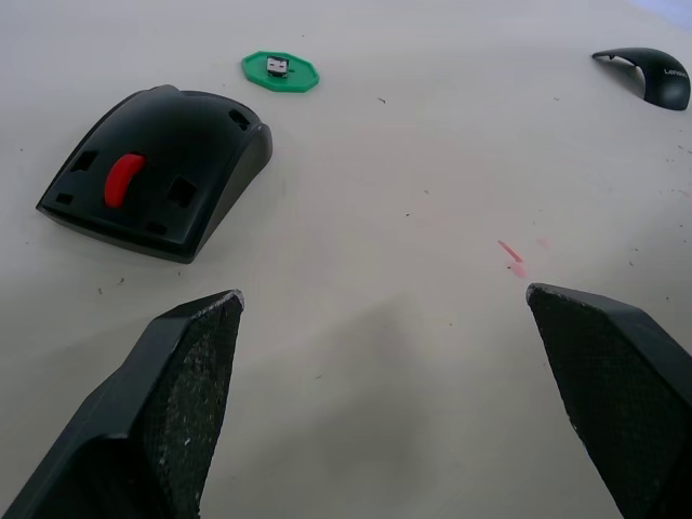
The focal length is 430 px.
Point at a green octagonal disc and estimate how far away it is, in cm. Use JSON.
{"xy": [304, 76], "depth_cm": 25.8}
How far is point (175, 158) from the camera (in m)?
0.154
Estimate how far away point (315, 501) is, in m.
0.104
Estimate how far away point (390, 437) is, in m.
0.123
